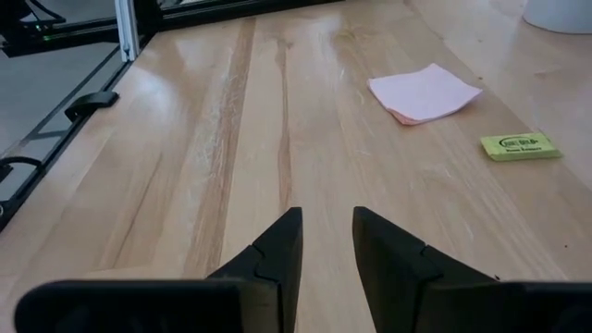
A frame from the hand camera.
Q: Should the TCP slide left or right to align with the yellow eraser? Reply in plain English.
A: To grasp the yellow eraser, the jaws have to slide right.
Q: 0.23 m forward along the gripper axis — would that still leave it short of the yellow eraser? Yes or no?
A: No
